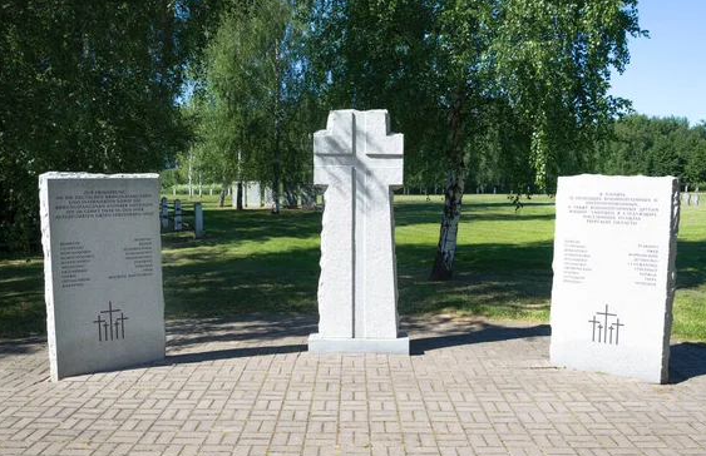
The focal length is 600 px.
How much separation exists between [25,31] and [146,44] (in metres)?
2.19

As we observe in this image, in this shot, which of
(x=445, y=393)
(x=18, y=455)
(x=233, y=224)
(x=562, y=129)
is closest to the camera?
(x=18, y=455)

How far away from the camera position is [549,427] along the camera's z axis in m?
5.18

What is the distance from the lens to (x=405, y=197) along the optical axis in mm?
72242

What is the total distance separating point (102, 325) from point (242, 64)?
27.7 meters

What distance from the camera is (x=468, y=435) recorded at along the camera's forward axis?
16.4 feet

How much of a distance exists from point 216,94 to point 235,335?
26671mm

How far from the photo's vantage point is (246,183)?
38285mm

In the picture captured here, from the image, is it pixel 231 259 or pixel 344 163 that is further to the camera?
pixel 231 259

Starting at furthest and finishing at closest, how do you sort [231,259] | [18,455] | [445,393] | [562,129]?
[231,259] → [562,129] → [445,393] → [18,455]

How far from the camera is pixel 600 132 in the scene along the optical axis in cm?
1173

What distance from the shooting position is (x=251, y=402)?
225 inches

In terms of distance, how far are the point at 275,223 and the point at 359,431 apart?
79.3ft

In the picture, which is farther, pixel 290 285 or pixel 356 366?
pixel 290 285

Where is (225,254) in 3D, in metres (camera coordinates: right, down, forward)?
(-3.71, 0.78, 17.39)

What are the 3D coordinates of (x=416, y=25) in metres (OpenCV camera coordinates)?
(1.27, -4.02, 11.95)

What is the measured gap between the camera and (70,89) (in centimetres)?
858

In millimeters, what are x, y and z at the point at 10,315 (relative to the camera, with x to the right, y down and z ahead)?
(-5508, 1402, 9635)

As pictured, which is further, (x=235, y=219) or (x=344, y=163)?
(x=235, y=219)

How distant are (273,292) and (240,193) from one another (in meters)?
29.7

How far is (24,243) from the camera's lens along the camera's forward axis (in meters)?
8.99

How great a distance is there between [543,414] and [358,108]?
817cm

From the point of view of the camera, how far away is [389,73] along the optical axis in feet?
39.7
